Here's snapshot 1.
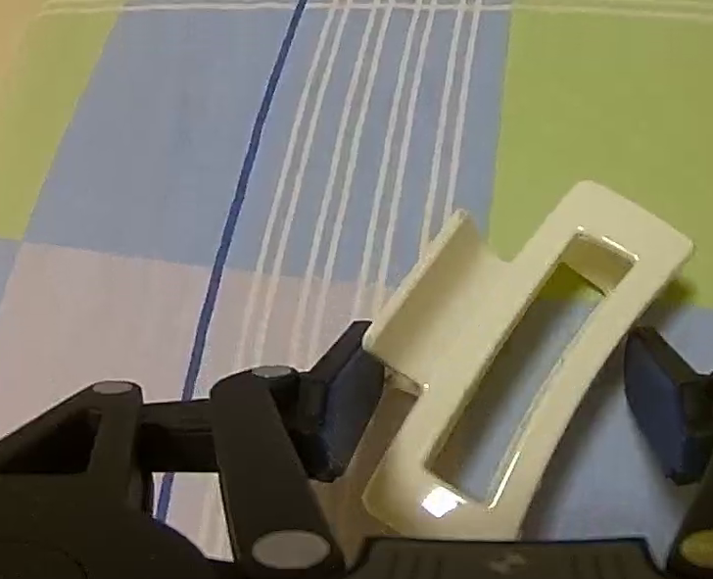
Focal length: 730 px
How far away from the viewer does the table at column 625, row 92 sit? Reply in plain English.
193 mm.

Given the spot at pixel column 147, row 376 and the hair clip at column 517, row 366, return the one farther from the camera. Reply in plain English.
That would be the spot at pixel column 147, row 376.

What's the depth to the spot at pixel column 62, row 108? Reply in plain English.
241 mm.

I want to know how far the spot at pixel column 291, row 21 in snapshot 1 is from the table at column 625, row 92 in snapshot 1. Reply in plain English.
Estimated: 112 mm.

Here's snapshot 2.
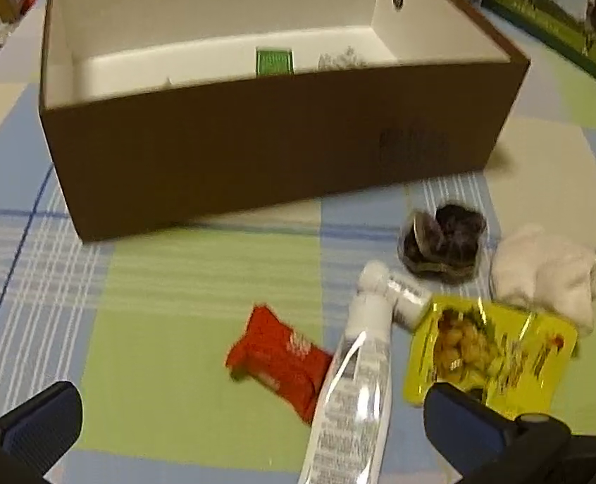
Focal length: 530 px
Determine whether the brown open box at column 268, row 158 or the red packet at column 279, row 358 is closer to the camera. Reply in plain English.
It's the red packet.

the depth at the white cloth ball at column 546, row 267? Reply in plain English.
It's roughly 330 mm from the lens.

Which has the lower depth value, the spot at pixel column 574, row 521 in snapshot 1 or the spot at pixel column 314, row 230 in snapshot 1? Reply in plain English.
The spot at pixel column 574, row 521 in snapshot 1, by the look of it.

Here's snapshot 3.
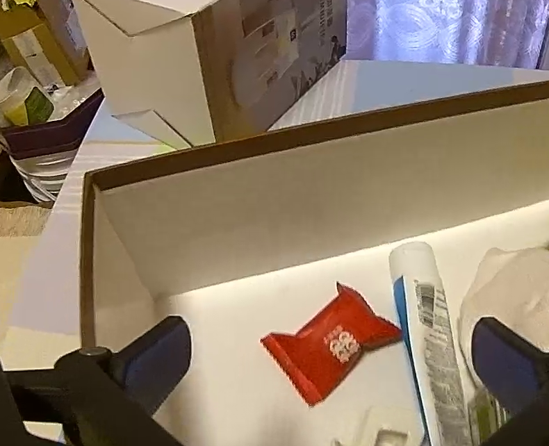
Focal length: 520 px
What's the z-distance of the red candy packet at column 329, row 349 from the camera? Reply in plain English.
I'd estimate 270 mm.

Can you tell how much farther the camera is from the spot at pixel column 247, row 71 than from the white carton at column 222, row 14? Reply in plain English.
Close to 50 mm.

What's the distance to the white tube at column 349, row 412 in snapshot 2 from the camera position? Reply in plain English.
Close to 282 mm.

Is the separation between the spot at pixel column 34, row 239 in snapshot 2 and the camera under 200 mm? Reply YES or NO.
NO.

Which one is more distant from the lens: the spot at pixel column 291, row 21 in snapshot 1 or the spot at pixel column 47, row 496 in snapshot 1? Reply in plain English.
Probably the spot at pixel column 291, row 21 in snapshot 1.

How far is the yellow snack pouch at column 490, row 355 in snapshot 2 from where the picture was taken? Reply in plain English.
About 304 mm from the camera.

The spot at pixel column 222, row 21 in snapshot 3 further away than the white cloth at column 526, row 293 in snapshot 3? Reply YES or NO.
YES.

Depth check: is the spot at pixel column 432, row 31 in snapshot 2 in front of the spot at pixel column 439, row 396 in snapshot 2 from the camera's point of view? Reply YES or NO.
NO.

